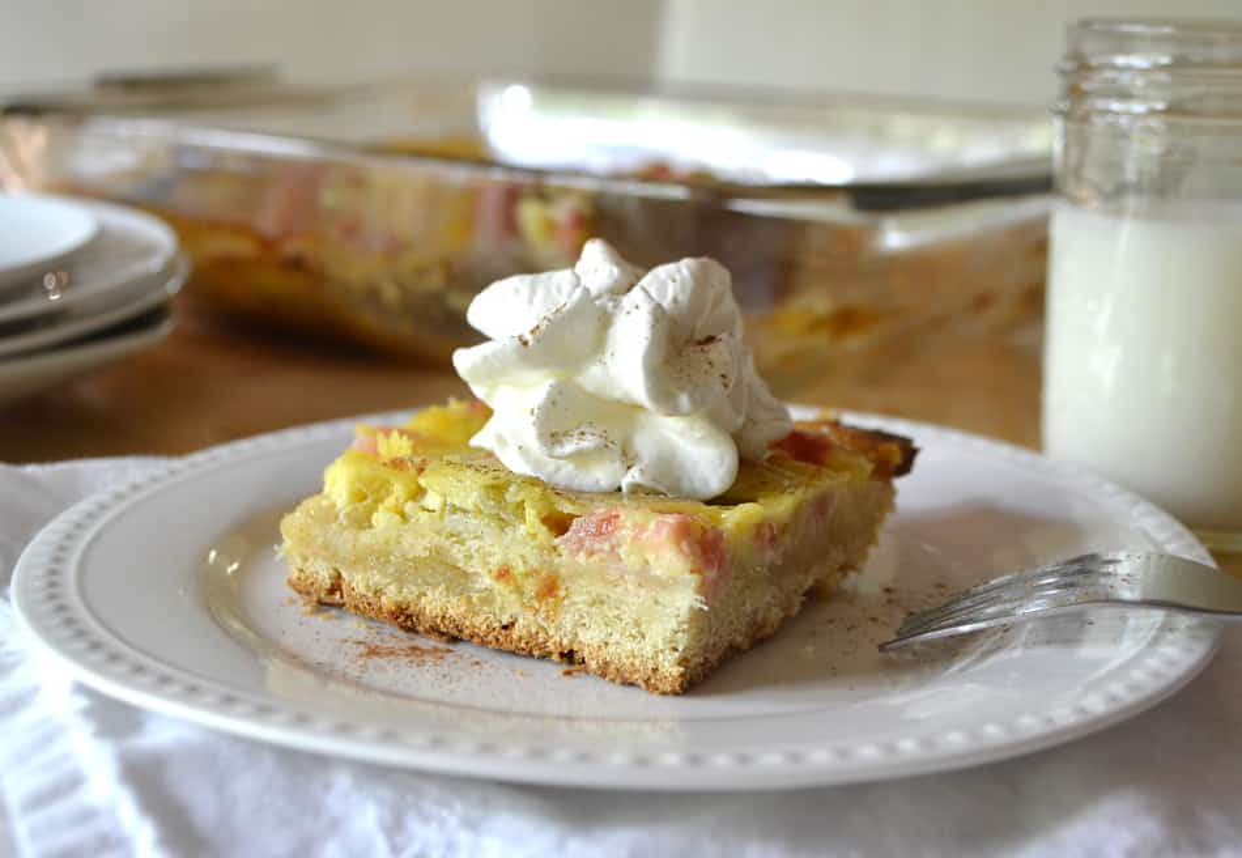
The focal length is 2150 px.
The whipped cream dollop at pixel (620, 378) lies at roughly 37.1cm from the camera.
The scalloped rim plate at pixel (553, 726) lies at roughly 33.0cm from the camera.
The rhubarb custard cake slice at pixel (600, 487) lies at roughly 37.1cm from the camera.
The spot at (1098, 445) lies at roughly 45.2cm from the camera.
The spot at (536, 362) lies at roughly 37.3cm from the camera.
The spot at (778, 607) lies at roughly 38.0cm from the camera.
